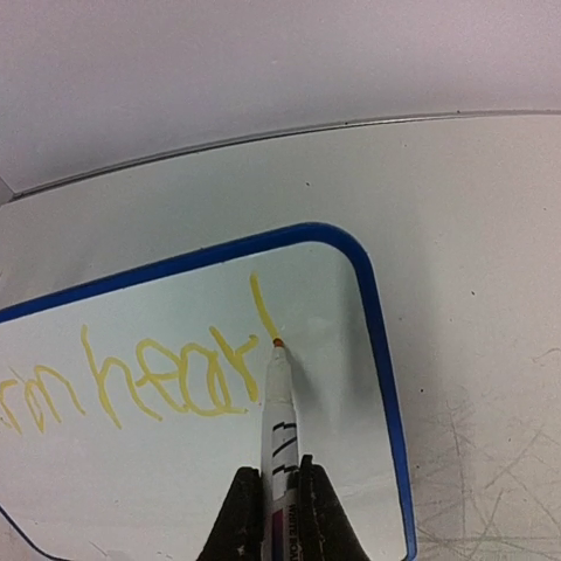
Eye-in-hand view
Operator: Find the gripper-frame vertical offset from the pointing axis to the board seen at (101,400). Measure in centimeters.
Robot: Down by 3.7 centimeters.
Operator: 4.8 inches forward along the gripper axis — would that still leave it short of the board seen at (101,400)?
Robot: No.
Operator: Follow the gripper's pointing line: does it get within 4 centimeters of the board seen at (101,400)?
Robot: No.
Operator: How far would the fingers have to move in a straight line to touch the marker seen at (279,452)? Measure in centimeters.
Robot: 0.9 centimeters.
